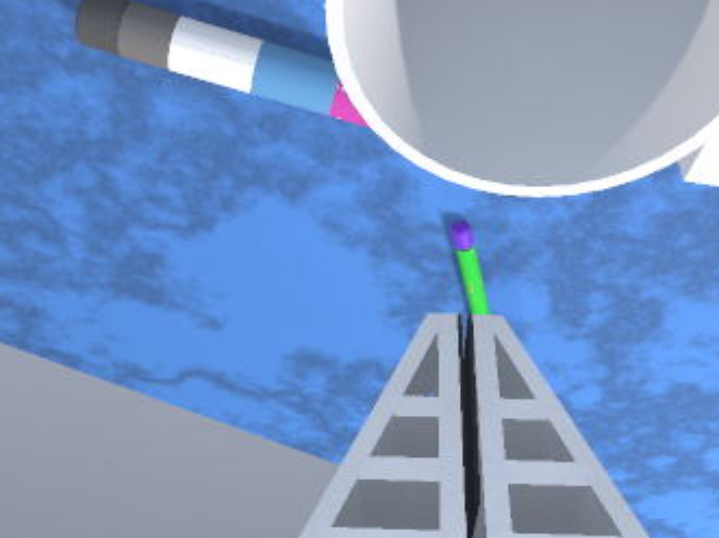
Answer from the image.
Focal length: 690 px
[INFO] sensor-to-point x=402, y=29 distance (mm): 146
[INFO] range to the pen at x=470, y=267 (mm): 308
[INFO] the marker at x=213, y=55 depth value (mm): 227
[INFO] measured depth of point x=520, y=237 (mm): 301
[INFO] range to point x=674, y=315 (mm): 330
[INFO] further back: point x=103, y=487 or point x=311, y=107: point x=103, y=487
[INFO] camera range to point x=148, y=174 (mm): 300
